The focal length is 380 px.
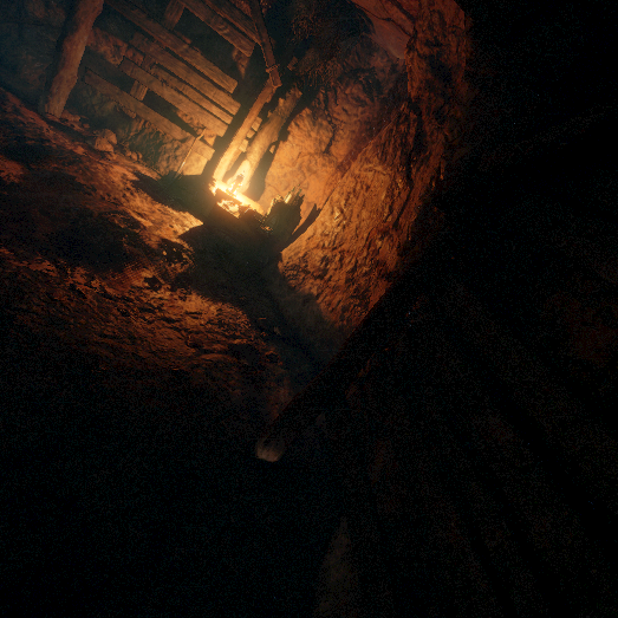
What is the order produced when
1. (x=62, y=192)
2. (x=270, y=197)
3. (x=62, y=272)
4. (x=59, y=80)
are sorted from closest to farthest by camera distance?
1. (x=62, y=272)
2. (x=62, y=192)
3. (x=59, y=80)
4. (x=270, y=197)

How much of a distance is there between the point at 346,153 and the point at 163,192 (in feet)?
12.2

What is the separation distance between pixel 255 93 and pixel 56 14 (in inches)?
144

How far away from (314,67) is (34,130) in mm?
4796

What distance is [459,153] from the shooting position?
3301 mm

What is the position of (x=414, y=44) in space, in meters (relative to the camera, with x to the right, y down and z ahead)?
(1.38, -3.49, 4.72)

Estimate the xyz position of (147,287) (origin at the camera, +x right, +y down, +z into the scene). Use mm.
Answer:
(-1950, -286, 4648)

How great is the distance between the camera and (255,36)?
6614mm

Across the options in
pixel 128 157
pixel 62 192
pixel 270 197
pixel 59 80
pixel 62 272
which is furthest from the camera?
pixel 270 197

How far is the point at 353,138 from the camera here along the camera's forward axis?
300 inches

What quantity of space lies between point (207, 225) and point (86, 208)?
2.13 meters

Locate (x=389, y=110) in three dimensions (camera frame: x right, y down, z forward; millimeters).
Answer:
(1534, -3811, 6932)

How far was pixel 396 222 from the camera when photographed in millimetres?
4485

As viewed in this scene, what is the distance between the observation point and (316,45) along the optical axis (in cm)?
626

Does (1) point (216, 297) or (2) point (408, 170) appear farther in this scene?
(1) point (216, 297)

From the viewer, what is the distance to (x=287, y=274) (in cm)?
621

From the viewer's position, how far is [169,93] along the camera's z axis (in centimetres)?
698

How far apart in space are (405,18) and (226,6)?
3.22 m

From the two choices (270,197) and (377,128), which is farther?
(270,197)

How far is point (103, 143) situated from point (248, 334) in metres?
4.79

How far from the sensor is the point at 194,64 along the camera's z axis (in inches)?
266

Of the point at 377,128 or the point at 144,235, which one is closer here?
the point at 144,235

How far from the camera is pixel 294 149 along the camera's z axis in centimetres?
801
